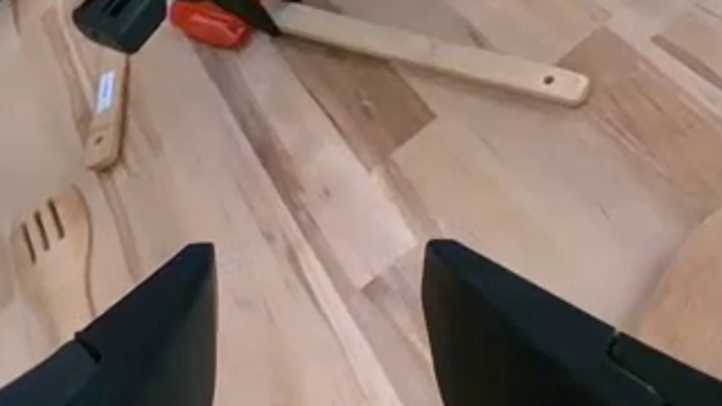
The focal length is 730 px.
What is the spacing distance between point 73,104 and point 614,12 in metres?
0.369

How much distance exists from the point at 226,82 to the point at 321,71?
7.0 centimetres

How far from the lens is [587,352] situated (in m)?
0.075

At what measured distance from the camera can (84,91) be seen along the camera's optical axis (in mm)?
515

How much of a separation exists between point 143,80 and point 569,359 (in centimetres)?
45.9

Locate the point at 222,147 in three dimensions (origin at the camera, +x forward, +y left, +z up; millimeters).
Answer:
(421, 82, 33)

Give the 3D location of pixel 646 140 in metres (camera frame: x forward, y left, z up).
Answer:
(0.310, -0.113, 0.026)

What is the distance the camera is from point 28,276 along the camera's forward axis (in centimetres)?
44.7

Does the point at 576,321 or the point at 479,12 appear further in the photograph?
the point at 479,12

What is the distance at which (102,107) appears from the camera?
0.481 m

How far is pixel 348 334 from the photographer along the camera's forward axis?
331mm

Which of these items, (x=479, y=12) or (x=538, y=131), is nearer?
(x=538, y=131)

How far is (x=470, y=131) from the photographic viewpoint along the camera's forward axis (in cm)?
34.9

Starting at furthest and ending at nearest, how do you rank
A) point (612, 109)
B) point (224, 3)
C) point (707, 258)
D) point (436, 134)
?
point (224, 3)
point (436, 134)
point (612, 109)
point (707, 258)

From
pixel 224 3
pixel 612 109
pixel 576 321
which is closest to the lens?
pixel 576 321

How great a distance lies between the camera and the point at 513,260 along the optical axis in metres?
0.313

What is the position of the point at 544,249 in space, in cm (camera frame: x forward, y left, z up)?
(30.9, -7.3, -1.8)

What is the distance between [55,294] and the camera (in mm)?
426

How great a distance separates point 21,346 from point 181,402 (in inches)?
15.60

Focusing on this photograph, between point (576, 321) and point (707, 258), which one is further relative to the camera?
point (707, 258)

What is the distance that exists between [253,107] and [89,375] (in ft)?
1.210

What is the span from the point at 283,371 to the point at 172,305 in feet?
0.871

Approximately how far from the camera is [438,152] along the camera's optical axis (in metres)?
0.353
